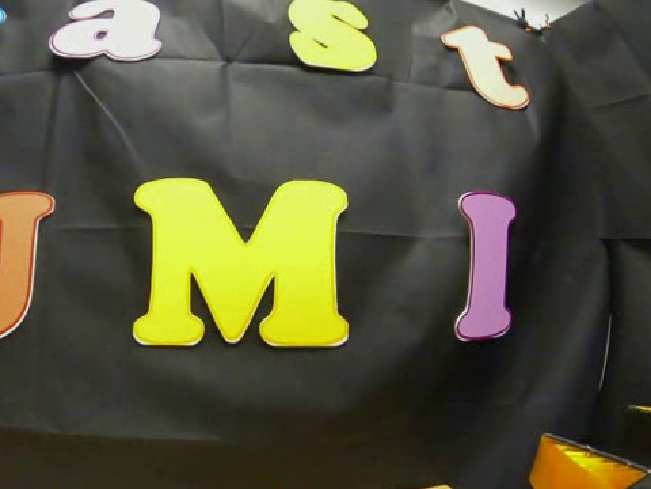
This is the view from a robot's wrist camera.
Prompt: Would you say the point at <56, 284> or the point at <214, 182> is farther from the camera? Return JSON.
Response: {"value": "point at <214, 182>"}

Prompt: Can you measure the point at <214, 182> to the point at <517, 269> in cm? Round it. Return JSON.
Response: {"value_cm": 62}

Prompt: At what distance from the camera does the point at <484, 203> appear in cm? Round it. Return JSON.
Response: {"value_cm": 83}

Prompt: Estimate the distance between the camera and the point at <517, 269>. (in cm) Round it. Return JSON.
Response: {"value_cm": 85}

Prompt: Could you estimate how far the point at <219, 7> is from the camera in cm? Round it. Return JSON.
Response: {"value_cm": 81}

Prompt: Give me the depth of the point at <255, 128>. (in cm) Round it. Return JSON.
Response: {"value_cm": 74}

Prompt: Find the real distance, not the image one, between the point at <56, 284> and the point at <219, 7>. (in cm) Round it. Return JSON.
Response: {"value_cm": 74}

